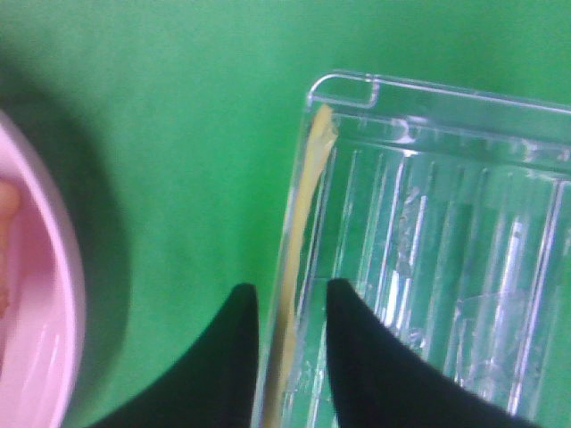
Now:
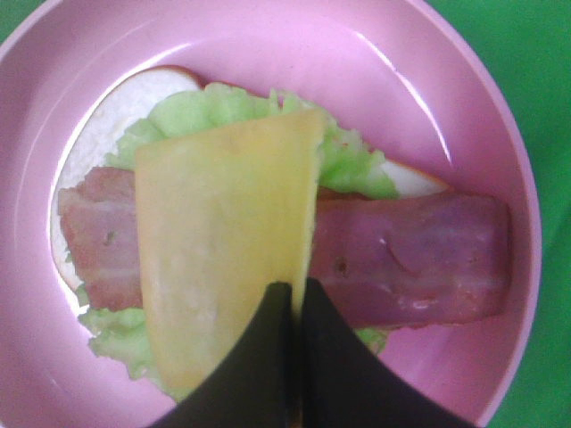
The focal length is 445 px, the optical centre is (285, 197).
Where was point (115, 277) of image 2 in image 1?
out of view
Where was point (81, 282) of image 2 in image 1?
out of view
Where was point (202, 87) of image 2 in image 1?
out of view
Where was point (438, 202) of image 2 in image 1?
out of view
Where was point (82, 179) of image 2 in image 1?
out of view
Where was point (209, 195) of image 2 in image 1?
out of view
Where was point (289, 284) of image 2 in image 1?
on the gripper
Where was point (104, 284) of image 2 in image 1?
out of view
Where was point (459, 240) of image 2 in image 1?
out of view
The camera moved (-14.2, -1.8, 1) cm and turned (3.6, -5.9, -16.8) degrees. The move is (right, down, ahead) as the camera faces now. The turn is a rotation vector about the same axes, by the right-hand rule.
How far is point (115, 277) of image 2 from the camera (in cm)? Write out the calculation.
In image 1: out of view, so can't triangulate
Depth by eye ≈ 15.5 cm
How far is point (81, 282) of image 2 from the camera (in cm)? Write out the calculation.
In image 1: out of view, so can't triangulate
Depth by eye ≈ 16.3 cm
